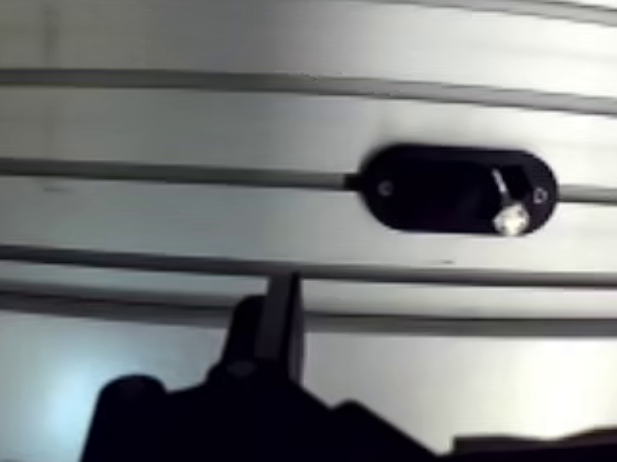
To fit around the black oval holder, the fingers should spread 4.4 cm.
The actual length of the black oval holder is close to 11.4 cm.
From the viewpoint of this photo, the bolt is 36.9 cm away.
